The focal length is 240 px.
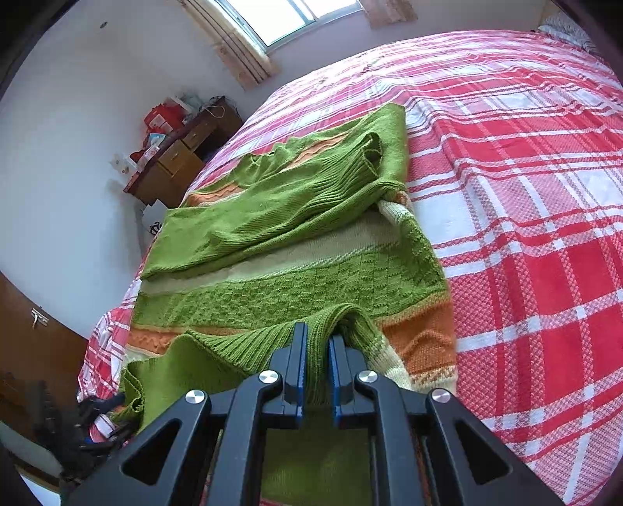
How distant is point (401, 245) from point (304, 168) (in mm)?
161

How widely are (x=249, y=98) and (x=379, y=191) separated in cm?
235.8

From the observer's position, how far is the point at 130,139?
1466mm

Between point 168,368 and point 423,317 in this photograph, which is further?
point 168,368

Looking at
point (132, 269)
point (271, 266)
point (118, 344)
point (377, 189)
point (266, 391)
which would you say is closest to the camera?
point (266, 391)

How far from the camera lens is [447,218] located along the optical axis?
0.437ft

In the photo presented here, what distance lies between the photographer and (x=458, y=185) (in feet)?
0.463

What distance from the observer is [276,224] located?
0.210m

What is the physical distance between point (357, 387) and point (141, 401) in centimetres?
27.0

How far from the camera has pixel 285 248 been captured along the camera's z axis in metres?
0.193

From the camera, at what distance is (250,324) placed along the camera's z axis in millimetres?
166

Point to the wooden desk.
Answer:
(175,164)

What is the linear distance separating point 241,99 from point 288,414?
250.5cm

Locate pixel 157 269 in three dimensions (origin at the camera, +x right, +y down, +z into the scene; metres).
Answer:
(-0.226, 0.003, 0.295)

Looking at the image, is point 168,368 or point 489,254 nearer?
point 489,254

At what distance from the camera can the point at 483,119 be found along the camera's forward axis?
161mm

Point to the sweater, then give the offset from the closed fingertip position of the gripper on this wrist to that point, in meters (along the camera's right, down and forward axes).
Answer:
[295, 249], offset (-0.014, -0.050, 0.057)

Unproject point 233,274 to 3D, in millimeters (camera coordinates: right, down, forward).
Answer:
(-73, 7, 212)

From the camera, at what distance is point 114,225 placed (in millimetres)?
1390

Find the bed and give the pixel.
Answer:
(525, 194)
